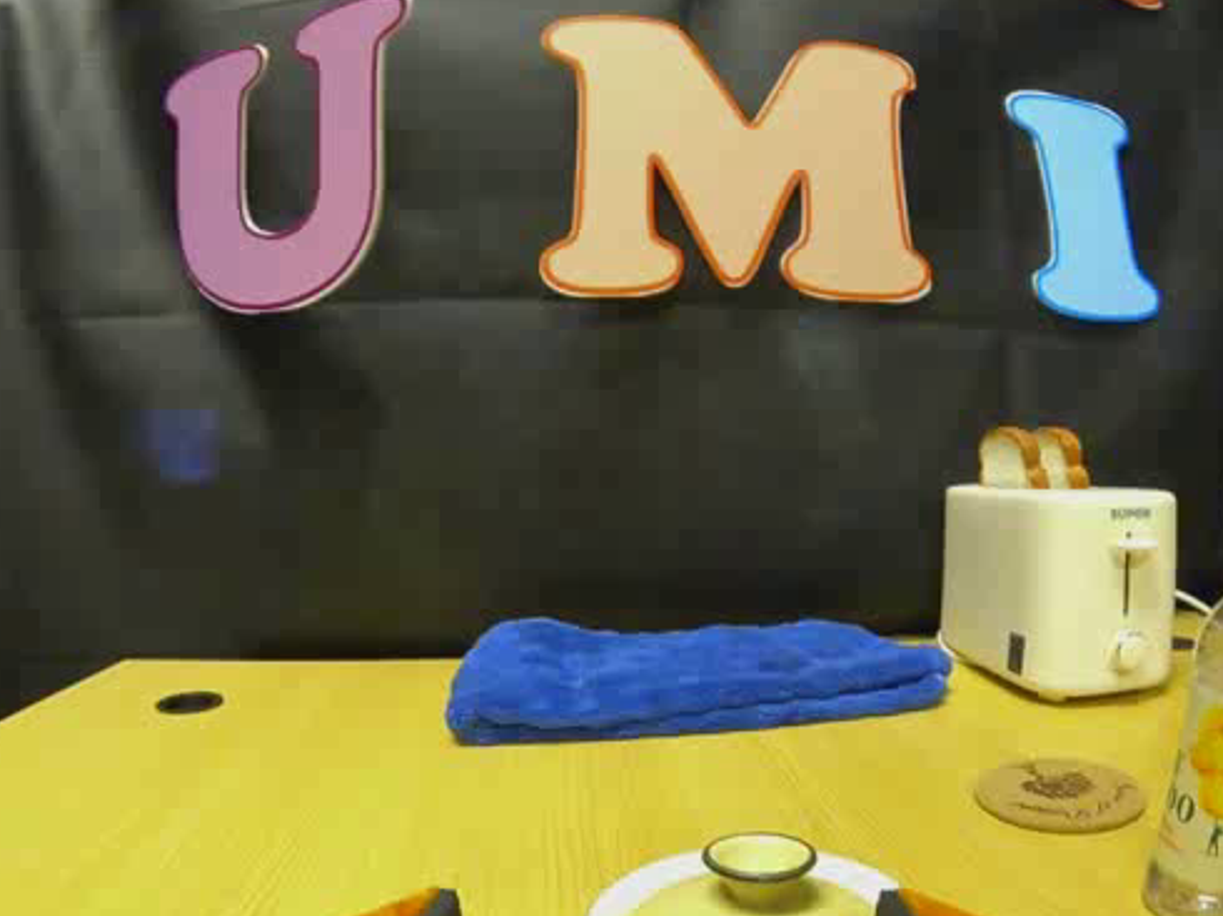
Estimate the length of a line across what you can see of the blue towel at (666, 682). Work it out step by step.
Physical size ≈ 36.5 cm
Endpoints: (453, 682), (947, 682)
Size in pixels = 947 - 453 = 494 px
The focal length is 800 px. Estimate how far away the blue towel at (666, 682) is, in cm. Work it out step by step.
Distance from the camera = focal length × physical size / size in pixels = 800 × 36.5 / 494 = 59.1 cm
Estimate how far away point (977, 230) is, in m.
0.657
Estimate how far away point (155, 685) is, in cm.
58.9
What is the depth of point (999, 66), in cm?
61.7
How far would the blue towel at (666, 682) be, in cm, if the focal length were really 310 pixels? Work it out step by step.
Distance from the camera = focal length × physical size / size in pixels = 310 × 36.5 / 494 = 22.9 cm
